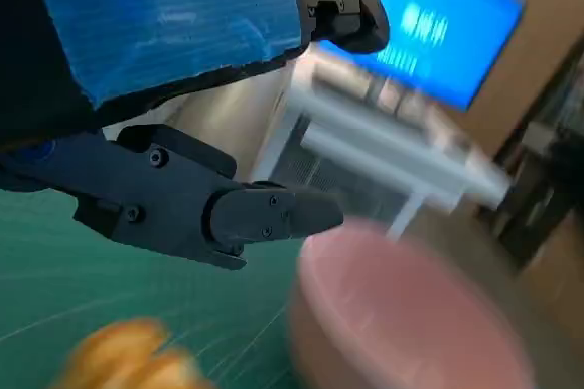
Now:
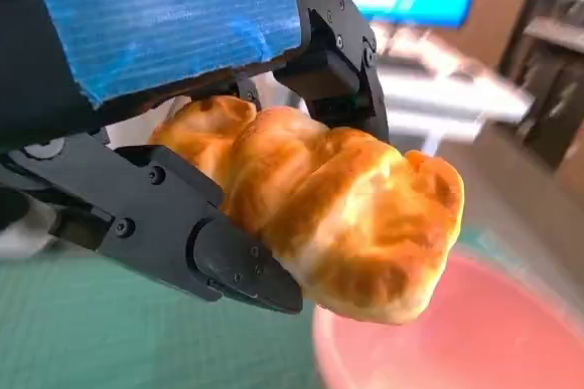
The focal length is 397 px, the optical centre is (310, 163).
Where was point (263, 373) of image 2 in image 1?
[239, 300]
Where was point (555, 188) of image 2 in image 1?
[515, 287]
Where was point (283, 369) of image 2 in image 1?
[255, 303]
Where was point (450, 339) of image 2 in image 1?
[397, 320]
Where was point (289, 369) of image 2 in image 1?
[260, 305]
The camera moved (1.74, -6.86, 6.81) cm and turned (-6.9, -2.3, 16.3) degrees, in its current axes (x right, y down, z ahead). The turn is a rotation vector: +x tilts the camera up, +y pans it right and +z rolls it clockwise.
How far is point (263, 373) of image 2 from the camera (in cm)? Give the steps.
In image 1: (239, 300)
Lens distortion: small
Corrected for the turn = (239, 300) rotated by (6.9, 2.3, -16.3) degrees = (290, 260)
Parallax in y = 260 - 373 = -113 px
Pixels from centre = 260 - 163 = 97 px
Depth = (focal length * move down - pixels from centre * move ahead) / parallax = (397 * (-6.86) - 97 * 6.81) / (-113) = (-2723.42 - 660.57) / (-113) = -3383.99 / (-113) = 29.9 cm
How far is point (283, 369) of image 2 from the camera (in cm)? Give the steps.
In image 1: (255, 303)
Lens distortion: small
Corrected for the turn = (255, 303) rotated by (6.9, 2.3, -16.3) degrees = (306, 259)
Parallax in y = 259 - 369 = -110 px
Pixels from centre = 259 - 163 = 96 px
Depth = (focal length * move down - pixels from centre * move ahead) / parallax = (397 * (-6.86) - 96 * 6.81) / (-110) = (-2723.42 - 653.76) / (-110) = -3377.18 / (-110) = 30.7 cm
